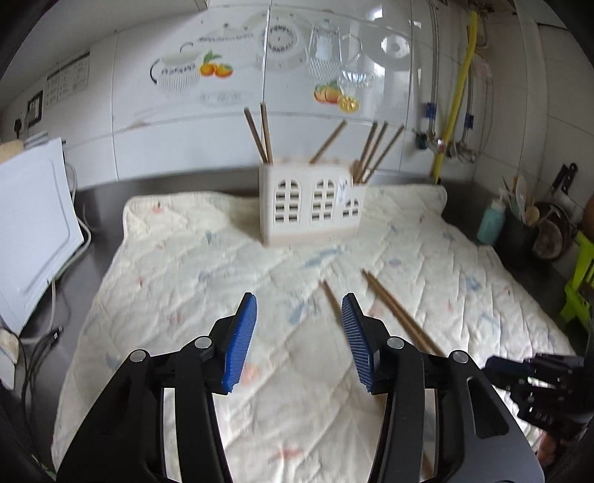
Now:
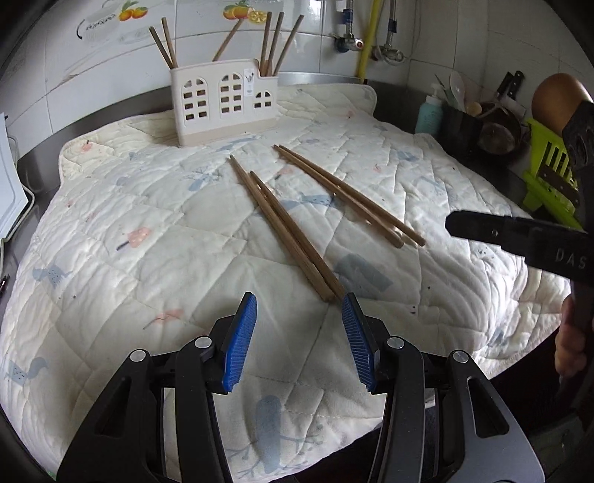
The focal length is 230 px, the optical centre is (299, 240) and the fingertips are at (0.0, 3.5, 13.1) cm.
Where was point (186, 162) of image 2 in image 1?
[278, 277]
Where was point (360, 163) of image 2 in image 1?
[436, 299]
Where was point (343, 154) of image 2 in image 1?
[422, 285]
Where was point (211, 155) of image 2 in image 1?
[303, 273]
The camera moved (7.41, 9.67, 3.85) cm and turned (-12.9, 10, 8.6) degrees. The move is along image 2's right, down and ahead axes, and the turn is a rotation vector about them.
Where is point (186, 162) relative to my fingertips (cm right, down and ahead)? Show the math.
Same point in image 1: (278, 277)
Lens distortion: too large to triangulate
Depth by eye: about 28.4 cm
Right of the camera: about -16.0 cm
Down from the camera: about -11.0 cm
Offset = (right, down, depth) - fingertips = (-16.0, -11.0, 28.4) - (0.0, 3.5, 13.1) = (-16.0, -14.5, 15.3) cm
Is that point where the fingertips would close? no
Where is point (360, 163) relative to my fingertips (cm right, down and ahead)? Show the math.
Same point in image 1: (436, 299)
Lens distortion: too large to triangulate
Depth by eye: about 29.7 cm
Right of the camera: about 8.4 cm
Down from the camera: about -10.7 cm
Offset = (right, down, depth) - fingertips = (8.4, -10.7, 29.7) - (0.0, 3.5, 13.1) = (8.4, -14.2, 16.6) cm
Is that point where the fingertips would close? no
